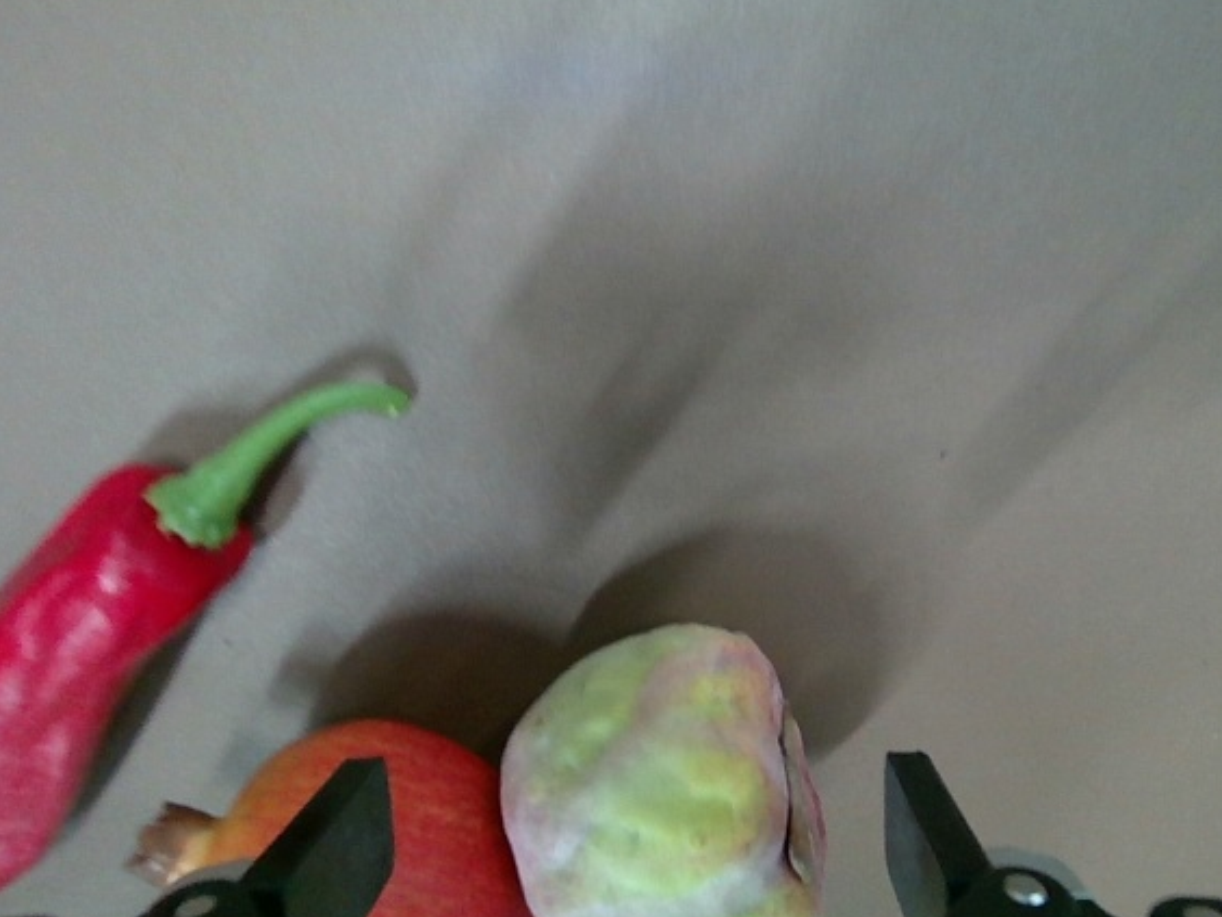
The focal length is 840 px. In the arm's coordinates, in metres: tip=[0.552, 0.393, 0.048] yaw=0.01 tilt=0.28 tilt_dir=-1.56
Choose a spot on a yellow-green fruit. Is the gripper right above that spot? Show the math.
Yellow-green fruit: at (657, 809)
Going straight down, the gripper lands at: (638, 770)
Error right in the image ≈ 0.004 m
Error up in the image ≈ -0.001 m
Image right, in the arm's axes = (cos(yaw), sin(yaw)) = (cos(0.01), sin(0.01)) = (1.000, 0.010)
Image up, in the arm's axes = (-sin(yaw), cos(yaw)) = (-0.010, 1.000)
Move = error right × image right + error up × image up = 0.004 × (1.000, 0.010) + (-0.001) × (-0.010, 1.000) = (0.004, -0.001) m
Goal = tip + move = (0.552, 0.393) + (0.004, -0.001) = (0.556, 0.392) m
Length of the move = √(0.004² + (-0.001)²) = 0.004 m
Lined up (within 0.02 m)? 0.004 < 0.02, so yes
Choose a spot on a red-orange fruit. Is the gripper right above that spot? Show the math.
Red-orange fruit: at (408, 853)
Going straight down, the gripper lands at: (638, 770)
Error right in the image ≈ -0.046 m
Error up in the image ≈ -0.015 m
Image right, in the arm's axes = (cos(yaw), sin(yaw)) = (cos(0.01), sin(0.01)) = (1.000, 0.010)
Image up, in the arm's axes = (-sin(yaw), cos(yaw)) = (-0.010, 1.000)
Move = error right × image right + error up × image up = -0.046 × (1.000, 0.010) + (-0.015) × (-0.010, 1.000) = (-0.046, -0.015) m
Goal = tip + move = (0.552, 0.393) + (-0.046, -0.015) = (0.506, 0.378) m
Length of the move = √((-0.046)² + (-0.015)²) = 0.048 m
Lined up (within 0.02 m)? 0.048 ≥ 0.02, so no
